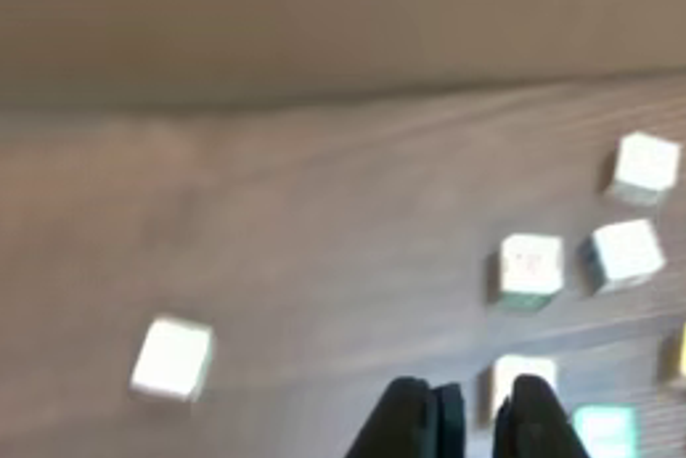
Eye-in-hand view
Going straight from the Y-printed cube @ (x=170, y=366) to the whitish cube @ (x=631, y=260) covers 0.250 meters.
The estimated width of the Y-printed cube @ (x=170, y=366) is 0.033 meters.
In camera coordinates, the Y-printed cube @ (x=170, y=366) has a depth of 0.421 meters.
